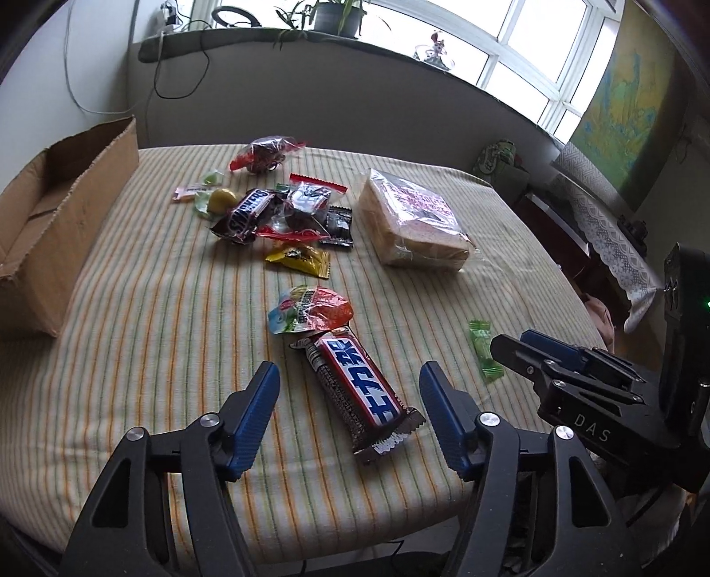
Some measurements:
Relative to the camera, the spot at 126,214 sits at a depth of 183 millimeters.
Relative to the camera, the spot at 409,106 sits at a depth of 633 millimeters.
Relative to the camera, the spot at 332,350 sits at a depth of 137 millimeters.
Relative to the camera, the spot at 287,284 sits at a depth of 182 millimeters.
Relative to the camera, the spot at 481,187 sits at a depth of 414 millimeters.
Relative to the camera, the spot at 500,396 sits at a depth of 166 millimeters.
